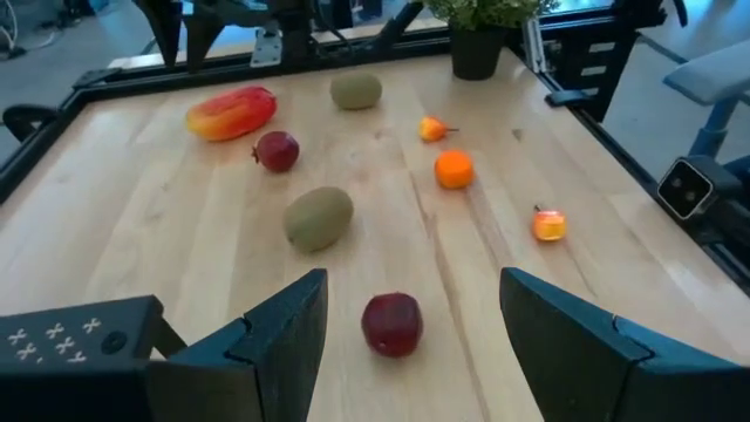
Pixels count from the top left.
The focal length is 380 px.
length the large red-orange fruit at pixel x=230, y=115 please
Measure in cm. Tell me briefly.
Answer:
It's about 11.6 centimeters long.
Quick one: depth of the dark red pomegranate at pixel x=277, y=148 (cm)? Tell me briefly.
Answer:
Roughly 43.4 centimeters from the viewpoint.
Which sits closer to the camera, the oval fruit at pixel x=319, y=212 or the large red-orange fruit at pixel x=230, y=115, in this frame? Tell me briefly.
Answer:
The oval fruit.
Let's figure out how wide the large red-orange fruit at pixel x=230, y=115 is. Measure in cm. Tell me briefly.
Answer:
Something like 5.7 centimeters.
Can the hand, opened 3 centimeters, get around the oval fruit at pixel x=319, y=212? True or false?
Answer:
false
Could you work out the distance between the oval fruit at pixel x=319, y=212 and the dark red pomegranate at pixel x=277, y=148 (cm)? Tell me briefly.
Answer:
Roughly 13.3 centimeters in a straight line.
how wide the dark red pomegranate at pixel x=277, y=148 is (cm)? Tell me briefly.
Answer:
I'd say 4.6 centimeters.
